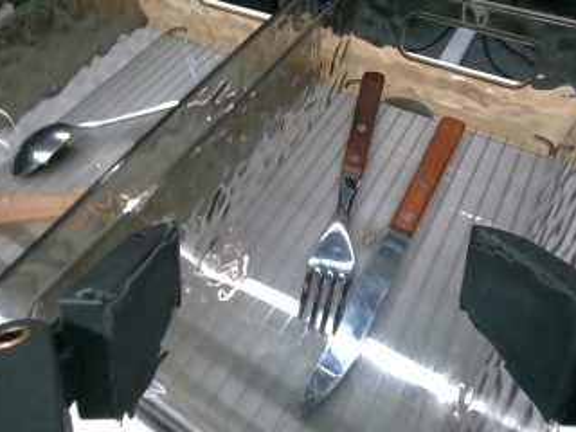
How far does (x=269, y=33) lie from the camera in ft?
0.729

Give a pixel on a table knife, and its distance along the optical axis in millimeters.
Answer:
[384, 278], 208 millimeters

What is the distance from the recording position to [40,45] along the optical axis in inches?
11.20

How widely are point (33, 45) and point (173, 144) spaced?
0.184 metres

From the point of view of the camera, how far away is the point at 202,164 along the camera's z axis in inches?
7.06

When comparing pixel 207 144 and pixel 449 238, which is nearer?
pixel 207 144

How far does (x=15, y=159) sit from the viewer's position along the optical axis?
0.872ft

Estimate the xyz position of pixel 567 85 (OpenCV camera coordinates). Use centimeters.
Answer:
(16.1, -7.5, 22.5)

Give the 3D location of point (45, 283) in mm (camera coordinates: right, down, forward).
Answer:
(-96, 27, 154)

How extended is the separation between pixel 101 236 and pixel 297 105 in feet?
0.484

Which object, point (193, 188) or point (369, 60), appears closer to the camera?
point (193, 188)

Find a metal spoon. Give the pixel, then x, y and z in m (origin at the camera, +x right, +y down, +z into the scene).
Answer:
[58, 139], at (-0.158, -0.053, 0.265)

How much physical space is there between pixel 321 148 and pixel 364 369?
142 millimetres

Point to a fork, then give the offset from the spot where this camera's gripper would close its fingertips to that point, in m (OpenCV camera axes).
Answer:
(342, 234), offset (0.024, 0.004, 0.112)

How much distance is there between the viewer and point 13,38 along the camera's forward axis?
0.268 meters

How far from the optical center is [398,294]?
206mm

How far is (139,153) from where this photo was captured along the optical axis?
17.0 cm

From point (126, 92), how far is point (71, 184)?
0.305ft

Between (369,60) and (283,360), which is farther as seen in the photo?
(369,60)

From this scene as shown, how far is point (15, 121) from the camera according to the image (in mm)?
291

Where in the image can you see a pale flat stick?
(13, 207)
